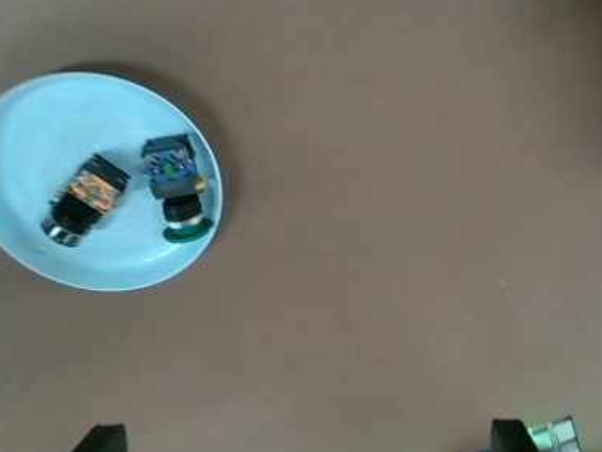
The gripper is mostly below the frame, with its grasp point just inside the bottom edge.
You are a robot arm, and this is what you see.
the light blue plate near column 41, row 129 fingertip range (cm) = 38.7
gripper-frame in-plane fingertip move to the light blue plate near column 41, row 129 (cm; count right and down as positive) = [-22.3, -8.9]
